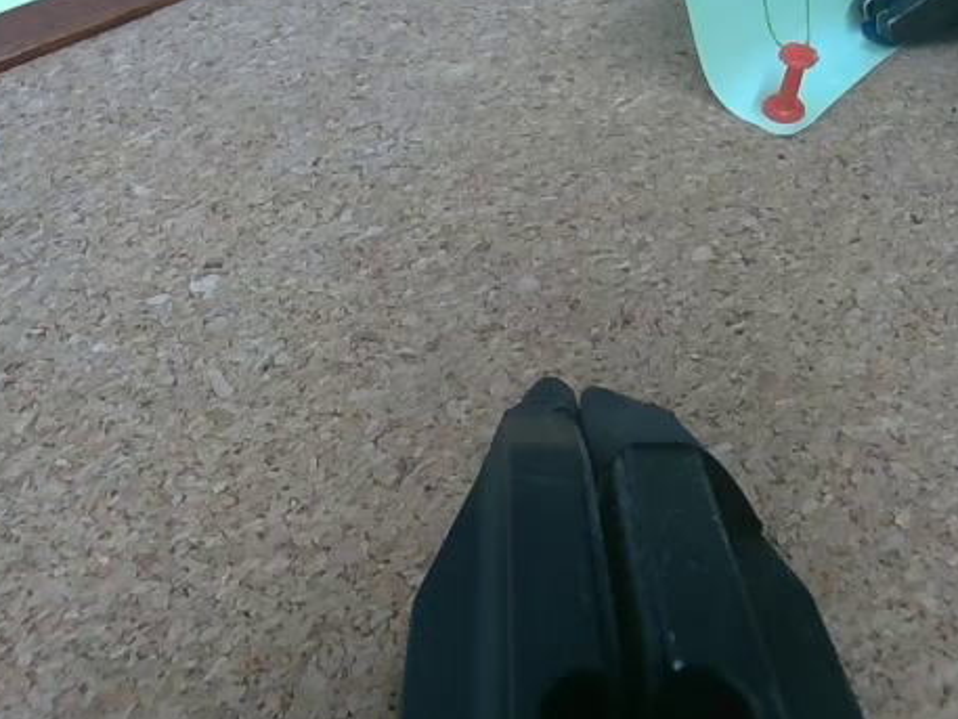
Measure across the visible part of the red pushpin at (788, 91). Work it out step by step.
True size ≈ 1.4 cm
Edge pixels: (779, 122), (804, 45)
Apparent size = √((804 - 779)² + (122 - 45)²) = 81 px
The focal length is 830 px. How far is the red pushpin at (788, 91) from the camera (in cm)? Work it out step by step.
Distance from the camera = focal length · true size / apparent size = 830 · 1.4 / 81 = 14.3 cm
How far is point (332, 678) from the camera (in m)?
0.087
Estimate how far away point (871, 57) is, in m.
0.159
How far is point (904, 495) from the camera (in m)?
0.100
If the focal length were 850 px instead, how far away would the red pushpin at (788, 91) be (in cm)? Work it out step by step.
Distance from the camera = focal length · true size / apparent size = 850 · 1.4 / 81 = 14.7 cm
